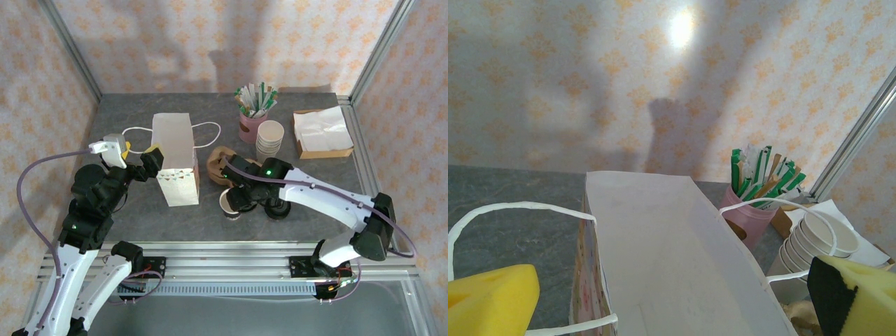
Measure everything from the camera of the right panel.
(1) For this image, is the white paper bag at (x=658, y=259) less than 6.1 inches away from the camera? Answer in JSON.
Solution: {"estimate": false}
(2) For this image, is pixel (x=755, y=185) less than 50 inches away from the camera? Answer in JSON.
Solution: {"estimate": true}
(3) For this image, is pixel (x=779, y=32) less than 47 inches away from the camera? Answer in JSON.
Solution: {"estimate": true}
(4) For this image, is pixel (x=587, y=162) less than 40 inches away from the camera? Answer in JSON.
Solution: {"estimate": true}
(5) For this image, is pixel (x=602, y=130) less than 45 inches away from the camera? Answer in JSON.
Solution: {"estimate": true}
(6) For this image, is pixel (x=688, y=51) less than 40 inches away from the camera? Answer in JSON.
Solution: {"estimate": true}
